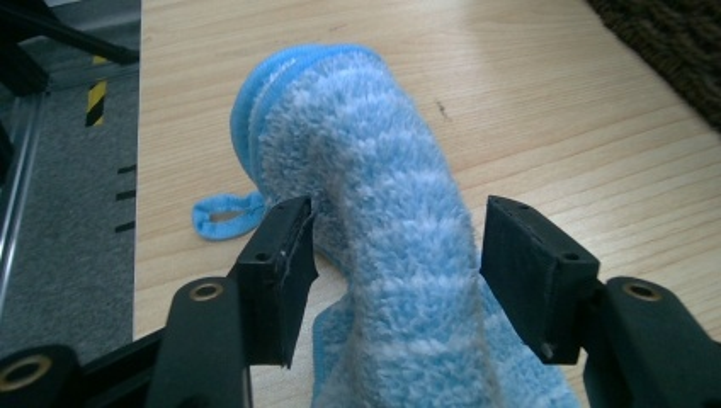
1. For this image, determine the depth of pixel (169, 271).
0.167 m
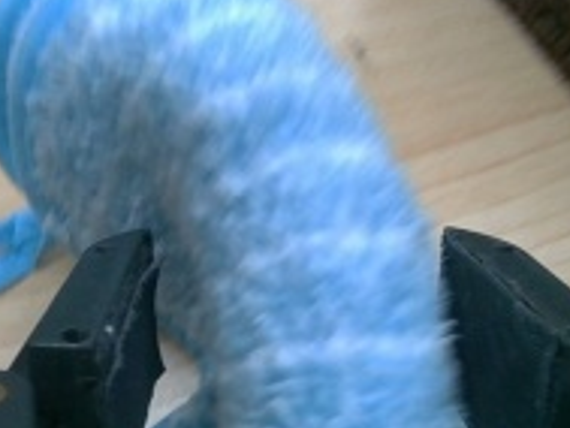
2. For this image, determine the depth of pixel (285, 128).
0.090 m
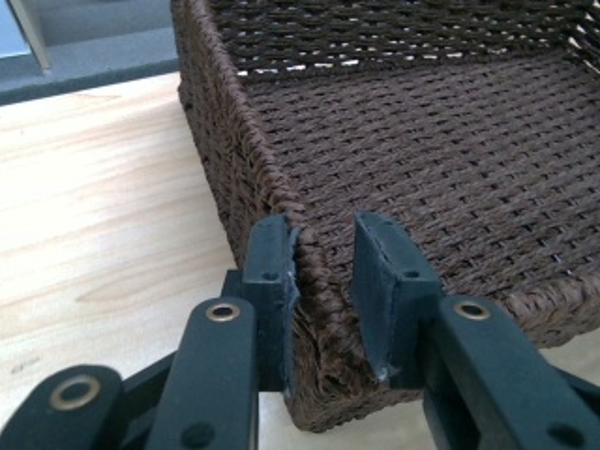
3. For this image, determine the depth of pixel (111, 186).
0.258 m
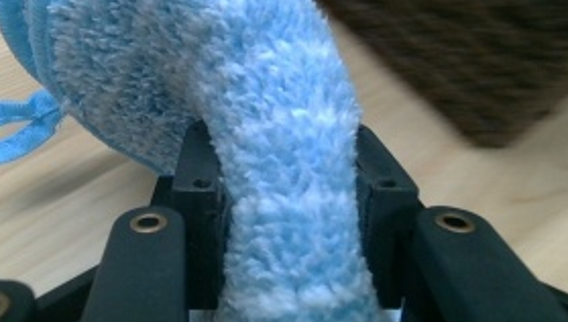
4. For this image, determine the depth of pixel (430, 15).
0.176 m
